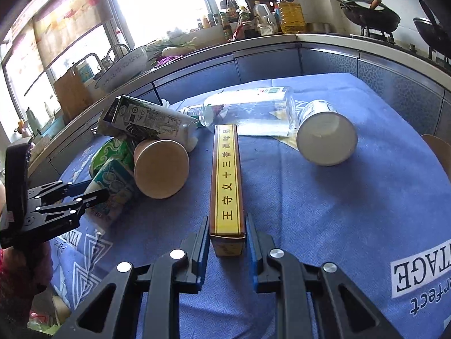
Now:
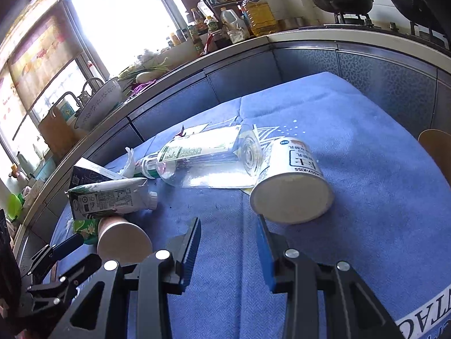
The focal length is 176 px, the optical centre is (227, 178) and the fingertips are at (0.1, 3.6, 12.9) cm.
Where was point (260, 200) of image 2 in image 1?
[304, 136]
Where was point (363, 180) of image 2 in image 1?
[375, 144]
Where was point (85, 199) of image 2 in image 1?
[136, 110]
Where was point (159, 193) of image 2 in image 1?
[198, 137]
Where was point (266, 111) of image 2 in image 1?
[296, 90]
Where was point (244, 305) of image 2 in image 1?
[285, 226]
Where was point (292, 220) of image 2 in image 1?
[322, 161]
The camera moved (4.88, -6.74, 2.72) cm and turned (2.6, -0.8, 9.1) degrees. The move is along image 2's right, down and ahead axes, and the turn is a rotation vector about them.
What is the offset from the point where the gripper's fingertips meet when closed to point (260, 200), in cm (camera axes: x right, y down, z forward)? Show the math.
Match in image 1: (304, 136)
Lens distortion: too large to triangulate
Depth by eye: about 13.8 cm
Right of the camera = (x - centre x) * depth / focal length = (260 - 227) * 13.8 / 176 = 2.6 cm
Down from the camera = (y - centre y) * depth / focal length = (200 - 178) * 13.8 / 176 = 1.7 cm
From the fingertips = (right, down, depth) - fingertips = (2.6, 1.7, 13.8) - (0.1, 3.6, 12.9) = (2.5, -1.9, 0.9) cm
Would closing now pinch that exact spot? maybe
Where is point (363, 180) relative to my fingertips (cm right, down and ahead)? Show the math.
Match in image 1: (375, 144)
Lens distortion: too large to triangulate
Depth by eye: about 13.5 cm
Right of the camera: about 13.4 cm
Down from the camera: about 0.3 cm
From the fingertips = (right, down, depth) - fingertips = (13.4, 0.3, 13.5) - (0.1, 3.6, 12.9) = (13.3, -3.3, 0.6) cm
Would closing now pinch that exact spot? no
